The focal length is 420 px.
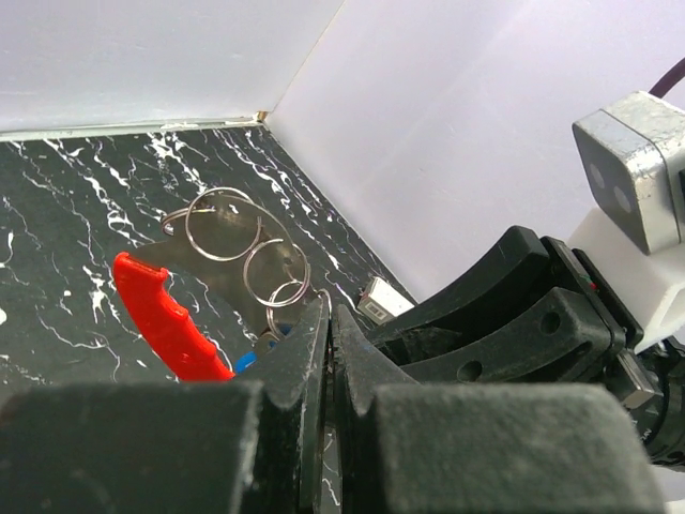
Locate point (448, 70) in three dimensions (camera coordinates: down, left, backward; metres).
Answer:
(-0.295, -0.178, -0.650)

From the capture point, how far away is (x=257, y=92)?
76.8 cm

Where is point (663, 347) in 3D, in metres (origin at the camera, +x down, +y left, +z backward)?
(0.035, -0.133, -0.167)

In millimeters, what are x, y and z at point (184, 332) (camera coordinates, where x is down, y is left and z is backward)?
(33, 68, -189)

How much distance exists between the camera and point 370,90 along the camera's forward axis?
0.73 metres

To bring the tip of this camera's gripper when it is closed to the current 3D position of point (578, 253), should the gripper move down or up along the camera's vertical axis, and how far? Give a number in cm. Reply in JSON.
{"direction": "up", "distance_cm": 2.1}

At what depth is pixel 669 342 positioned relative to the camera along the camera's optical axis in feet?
0.55

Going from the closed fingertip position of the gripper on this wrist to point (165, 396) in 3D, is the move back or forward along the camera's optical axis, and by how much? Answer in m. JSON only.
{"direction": "back", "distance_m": 0.116}

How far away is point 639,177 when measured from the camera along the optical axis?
12.1 cm

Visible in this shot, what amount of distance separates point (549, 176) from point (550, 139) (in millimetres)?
53

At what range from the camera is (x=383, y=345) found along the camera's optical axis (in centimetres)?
18.2

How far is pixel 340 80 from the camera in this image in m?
0.75

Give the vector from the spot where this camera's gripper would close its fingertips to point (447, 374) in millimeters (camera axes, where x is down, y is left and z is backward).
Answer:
(24, -44, -8)

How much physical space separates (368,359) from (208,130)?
2.202 ft

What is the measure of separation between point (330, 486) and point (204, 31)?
0.59 m

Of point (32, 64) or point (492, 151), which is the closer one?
point (32, 64)

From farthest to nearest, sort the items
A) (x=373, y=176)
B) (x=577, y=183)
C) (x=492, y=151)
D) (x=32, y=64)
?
(x=373, y=176) > (x=492, y=151) > (x=577, y=183) > (x=32, y=64)

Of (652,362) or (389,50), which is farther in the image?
(389,50)

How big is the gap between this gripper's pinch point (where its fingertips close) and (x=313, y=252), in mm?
503

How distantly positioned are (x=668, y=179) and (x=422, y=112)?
612 mm

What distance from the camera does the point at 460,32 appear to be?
626 millimetres

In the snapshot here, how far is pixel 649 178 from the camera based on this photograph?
0.12 meters

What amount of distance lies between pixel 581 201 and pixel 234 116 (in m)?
0.59

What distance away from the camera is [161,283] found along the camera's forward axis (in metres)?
0.18

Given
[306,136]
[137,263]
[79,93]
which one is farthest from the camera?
[306,136]

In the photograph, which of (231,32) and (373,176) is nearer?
(231,32)

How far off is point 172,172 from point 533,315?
536mm
